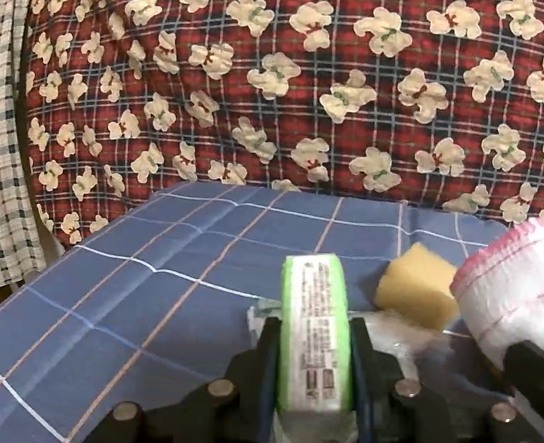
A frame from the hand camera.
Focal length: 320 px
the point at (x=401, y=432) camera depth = 6 centimetres
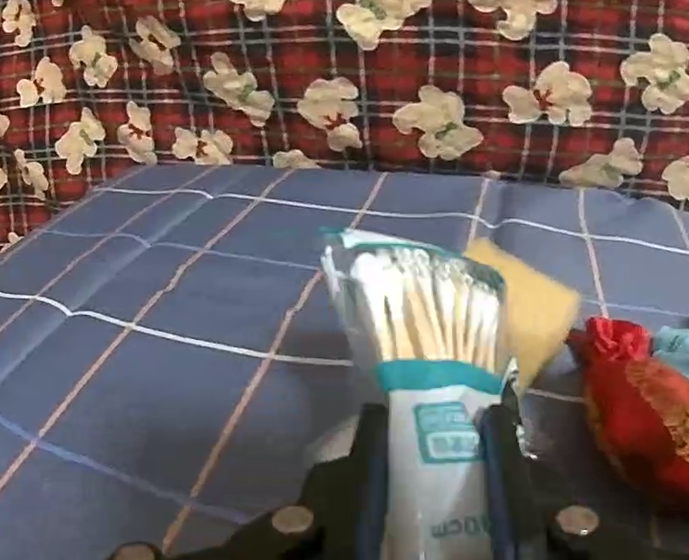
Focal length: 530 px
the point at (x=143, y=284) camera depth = 32 centimetres
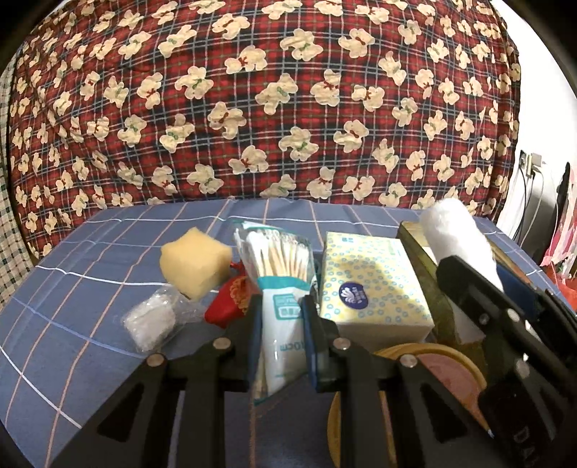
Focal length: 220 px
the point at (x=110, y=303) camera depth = 19 centimetres
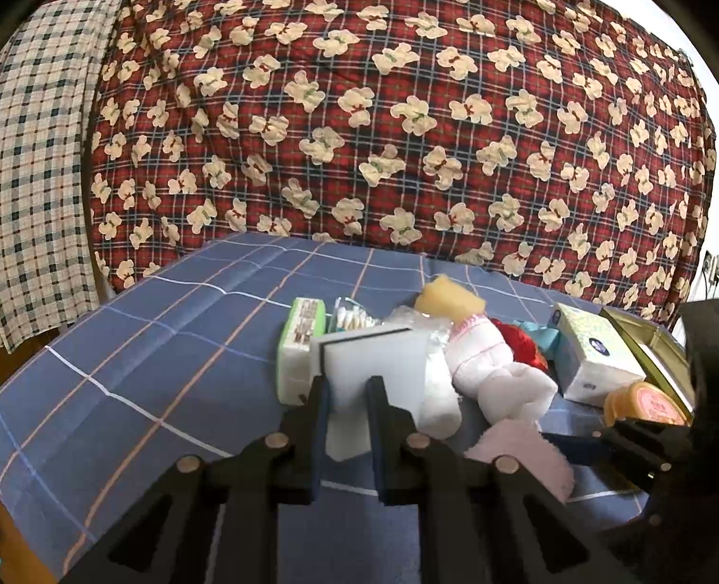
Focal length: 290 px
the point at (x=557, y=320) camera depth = 28 centimetres
